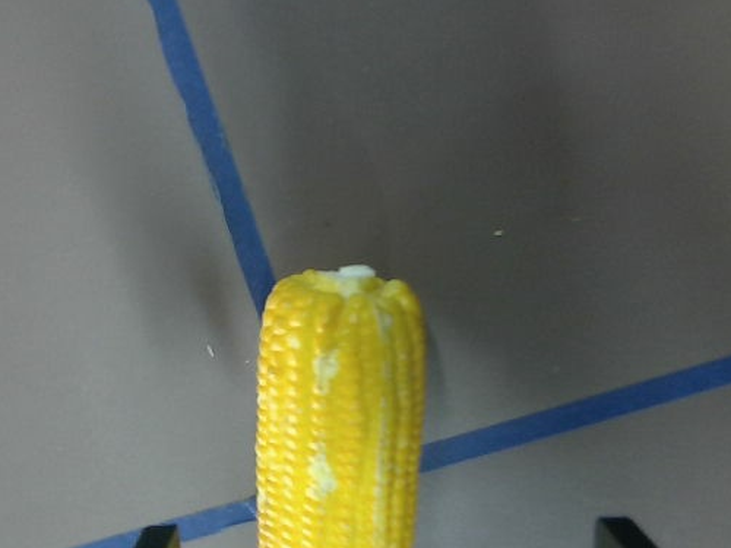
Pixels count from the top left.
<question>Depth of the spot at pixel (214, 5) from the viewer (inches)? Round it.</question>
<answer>9 in</answer>
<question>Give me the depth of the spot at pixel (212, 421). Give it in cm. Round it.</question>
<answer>24 cm</answer>
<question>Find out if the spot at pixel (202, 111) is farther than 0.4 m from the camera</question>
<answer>no</answer>
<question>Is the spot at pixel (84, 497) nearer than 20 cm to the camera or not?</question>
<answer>no</answer>
